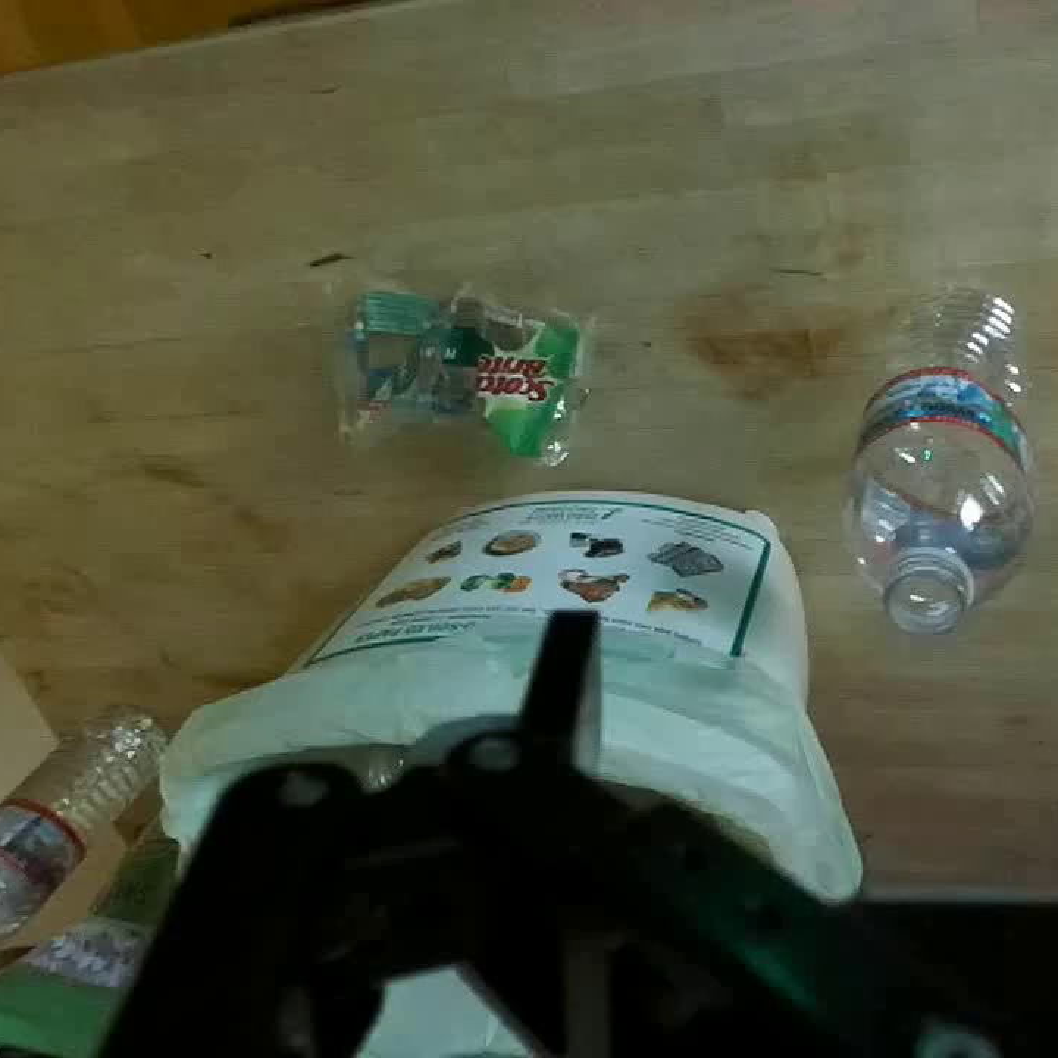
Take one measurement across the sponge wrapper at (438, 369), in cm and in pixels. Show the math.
True span ~ 12.2 cm
Edge pixels: (344, 355), (579, 390)
Apparent span = sqrt((579 - 344)**2 + (390 - 355)**2) = 238 px
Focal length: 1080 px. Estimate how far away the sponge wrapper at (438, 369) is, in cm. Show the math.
Depth = focal length * true span / apparent span = 1080 * 12.2 / 238 = 55.4 cm
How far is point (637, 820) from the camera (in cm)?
9.7
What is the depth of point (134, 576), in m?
0.70
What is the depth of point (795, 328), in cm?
49.6
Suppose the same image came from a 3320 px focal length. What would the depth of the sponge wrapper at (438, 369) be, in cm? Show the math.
Depth = focal length * true span / apparent span = 3320 * 12.2 / 238 = 170.2 cm
